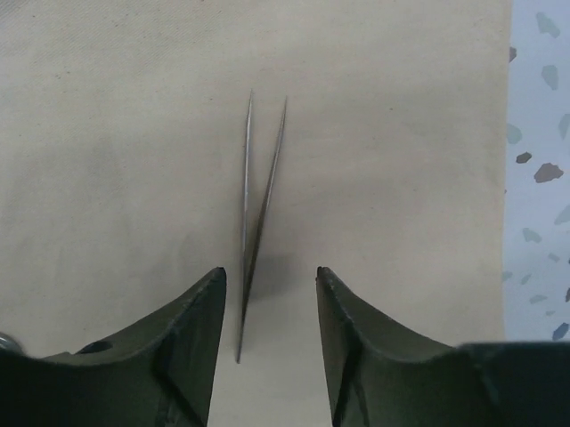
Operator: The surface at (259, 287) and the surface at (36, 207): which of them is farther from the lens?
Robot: surface at (259, 287)
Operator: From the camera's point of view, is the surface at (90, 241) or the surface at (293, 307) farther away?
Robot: surface at (293, 307)
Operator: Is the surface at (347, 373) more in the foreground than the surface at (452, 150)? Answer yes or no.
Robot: Yes.
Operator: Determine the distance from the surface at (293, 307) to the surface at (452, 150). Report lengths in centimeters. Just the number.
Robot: 12.0
